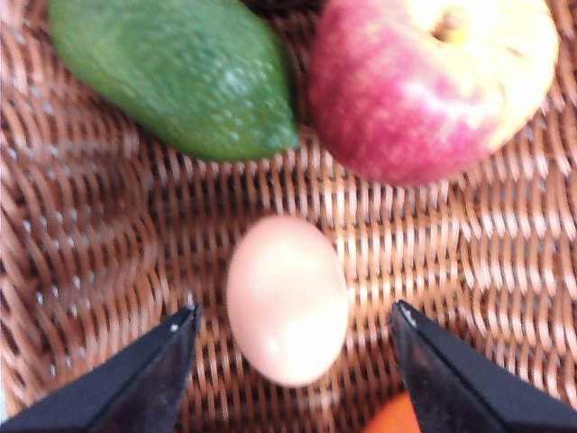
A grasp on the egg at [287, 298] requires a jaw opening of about 4cm.
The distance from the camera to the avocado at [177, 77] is 11cm.
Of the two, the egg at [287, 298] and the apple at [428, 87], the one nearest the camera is the apple.
